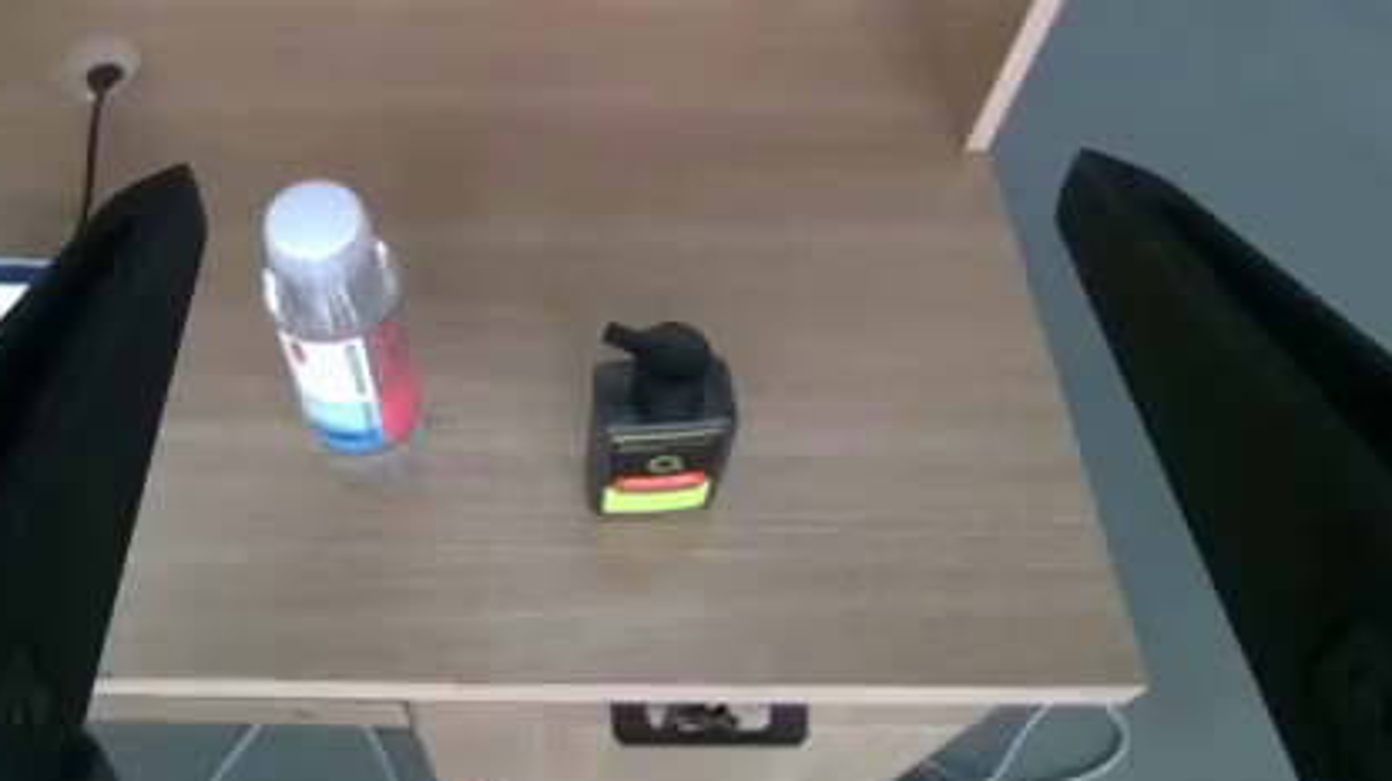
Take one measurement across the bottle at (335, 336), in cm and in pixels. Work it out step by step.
True size ≈ 5.0 cm
Opposite edges: (286, 353), (401, 314)
Apparent size = √((401 - 286)² + (353 - 314)²) = 121 px
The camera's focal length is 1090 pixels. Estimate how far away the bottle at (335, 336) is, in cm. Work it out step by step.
Distance from the camera = focal length · true size / apparent size = 1090 · 5.0 / 121 = 45.0 cm
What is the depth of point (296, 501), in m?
0.556
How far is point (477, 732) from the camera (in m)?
0.680
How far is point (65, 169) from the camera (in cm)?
66.7
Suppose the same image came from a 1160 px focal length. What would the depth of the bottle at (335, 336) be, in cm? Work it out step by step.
Distance from the camera = focal length · true size / apparent size = 1160 · 5.0 / 121 = 47.9 cm
